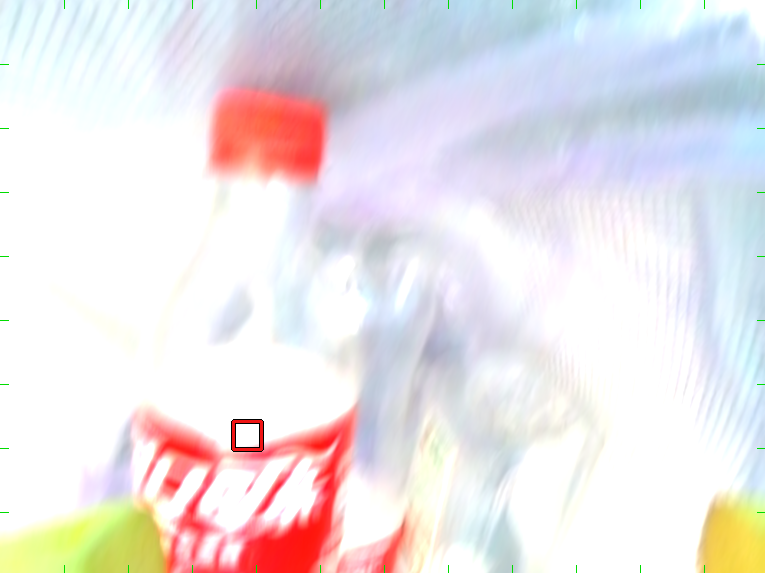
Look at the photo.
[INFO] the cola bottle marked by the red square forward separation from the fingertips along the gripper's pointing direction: 6.3 centimeters.
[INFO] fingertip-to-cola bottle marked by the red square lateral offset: Left 4.6 centimeters.
